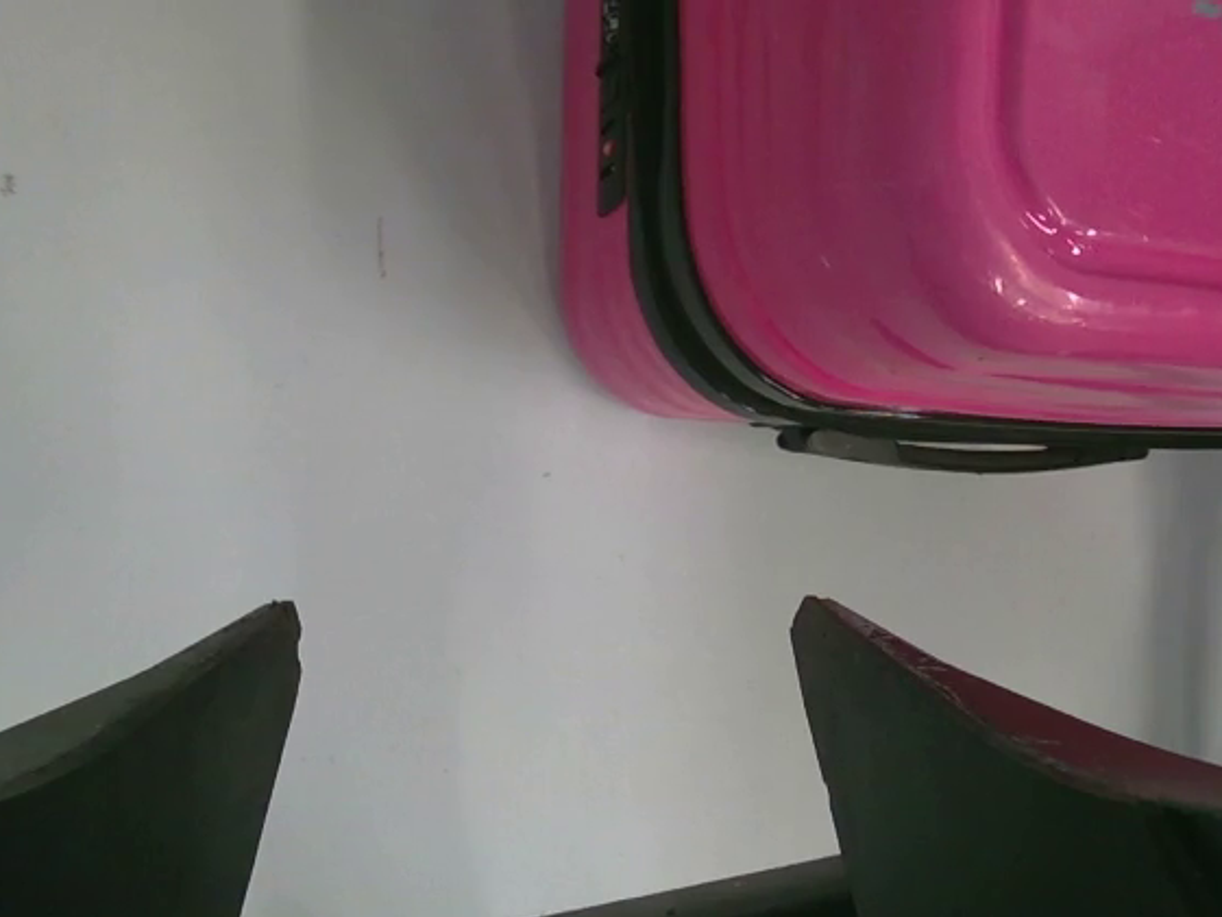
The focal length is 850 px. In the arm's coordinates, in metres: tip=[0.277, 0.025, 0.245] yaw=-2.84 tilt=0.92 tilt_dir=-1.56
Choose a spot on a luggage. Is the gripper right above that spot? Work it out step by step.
Luggage: pixel (900, 218)
Where the gripper would land: (379, 563)
Gap right in the image ≈ 0.097 m
Gap up in the image ≈ 0.091 m
Image right, in the arm's axes = (cos(yaw), sin(yaw)) = (cos(-2.84), sin(-2.84)) = (-0.955, -0.297)
Image up, in the arm's axes = (-sin(yaw), cos(yaw)) = (0.297, -0.955)
Move = gap right · image right + gap up · image up = 0.097 · (-0.955, -0.297) + 0.091 · (0.297, -0.955) = (-0.066, -0.116) m
New position = tip + move = (0.277, 0.025) + (-0.066, -0.116) = (0.211, -0.091) m
Distance to move = √((-0.066)² + (-0.116)²) = 0.133 m
Lined up (within 0.02 m)? 0.133 ≥ 0.02, so no
